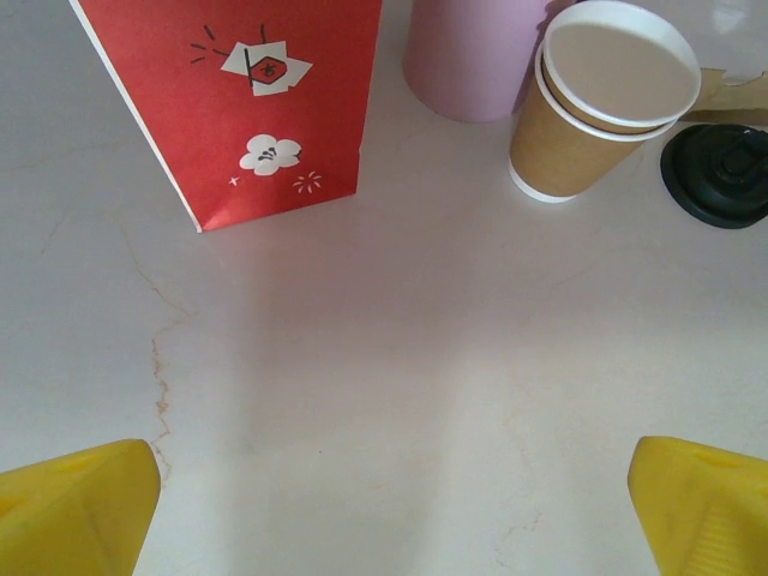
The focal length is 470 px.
**Zoomed in at the bottom of this image and scrolling up, which of the lidless tan paper cup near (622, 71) or the black lid comes into view first?**
the black lid

**If you slide a card upward over the picture from the bottom, which of the black lid or the lidless tan paper cup disappears sooner?**
the black lid

